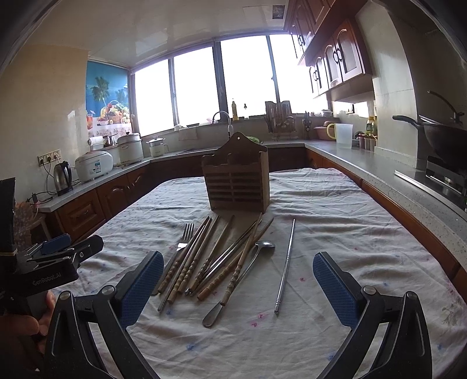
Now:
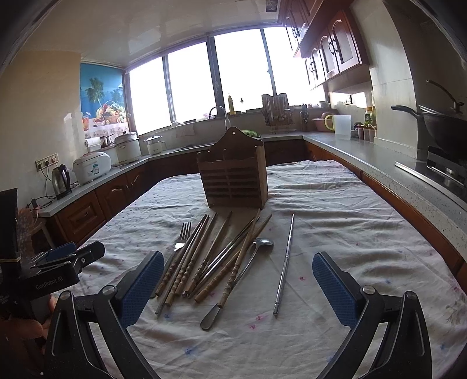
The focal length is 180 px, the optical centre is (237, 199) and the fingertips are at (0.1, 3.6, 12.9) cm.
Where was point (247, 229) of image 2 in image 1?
[249, 232]
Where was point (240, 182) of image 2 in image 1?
[244, 186]
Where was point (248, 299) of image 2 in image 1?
[250, 299]
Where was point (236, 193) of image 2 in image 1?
[239, 196]
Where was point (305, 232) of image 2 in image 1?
[305, 236]
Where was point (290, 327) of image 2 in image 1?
[290, 325]
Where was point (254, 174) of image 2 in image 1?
[257, 179]
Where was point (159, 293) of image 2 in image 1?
[161, 291]
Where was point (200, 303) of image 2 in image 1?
[202, 300]
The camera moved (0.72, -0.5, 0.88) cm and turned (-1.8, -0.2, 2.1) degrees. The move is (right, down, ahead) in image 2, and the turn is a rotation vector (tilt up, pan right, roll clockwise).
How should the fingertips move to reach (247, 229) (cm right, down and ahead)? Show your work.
Same point in image 1: (249, 232)
Lens distortion: small
With the camera's turn undone = (249, 232) rotated by (1.8, 0.2, -2.1) degrees = (251, 226)
Disparity in x = 251 - 247 = 4 px, too small to triangulate
Depth by eye ≈ 31.1 cm
Right of the camera = (x - centre x) × depth / focal length = (247 - 237) × 31.1 / 180 = 1.7 cm
Down from the camera = (y - centre y) × depth / focal length = (229 - 199) × 31.1 / 180 = 5.2 cm
Offset = (right, down, depth) - fingertips = (1.7, 5.2, 31.1) - (0.1, 3.6, 12.9) = (1.6, 1.6, 18.2) cm
Between the fingers? no
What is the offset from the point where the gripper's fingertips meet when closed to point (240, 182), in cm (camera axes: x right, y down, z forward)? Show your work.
Same point in image 1: (244, 186)
Lens distortion: small
With the camera's turn undone = (244, 186) rotated by (1.8, 0.2, -2.1) degrees = (244, 180)
Disparity in x = 244 - 240 = 4 px, too small to triangulate
Depth by eye ≈ 36.8 cm
Right of the camera ≈ 0.8 cm
Down from the camera ≈ -3.6 cm
Offset = (right, down, depth) - fingertips = (0.8, -3.6, 36.8) - (0.1, 3.6, 12.9) = (0.7, -7.2, 23.9) cm
Between the fingers? no
